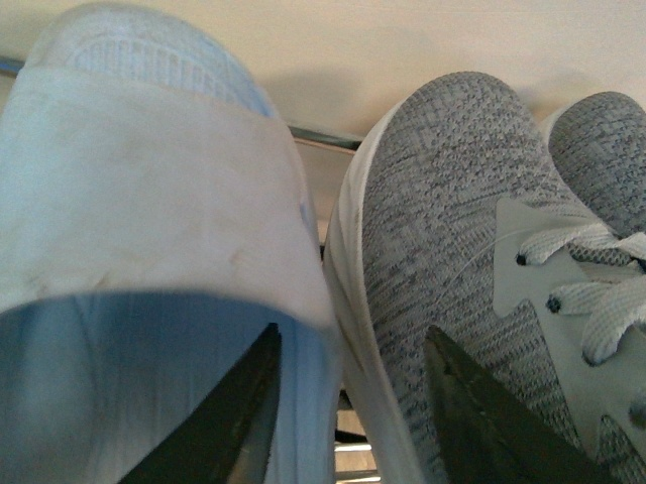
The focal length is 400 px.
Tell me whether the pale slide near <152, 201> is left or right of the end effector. That's left.
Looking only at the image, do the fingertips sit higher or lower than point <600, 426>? In the image, the fingertips appear higher than point <600, 426>.
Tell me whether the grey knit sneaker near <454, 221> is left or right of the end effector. That's right.
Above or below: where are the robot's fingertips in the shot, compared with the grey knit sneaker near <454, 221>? The robot's fingertips appear below the grey knit sneaker near <454, 221> in the shot.
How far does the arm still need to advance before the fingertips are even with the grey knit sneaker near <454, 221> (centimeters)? I'd say 3.4 cm.
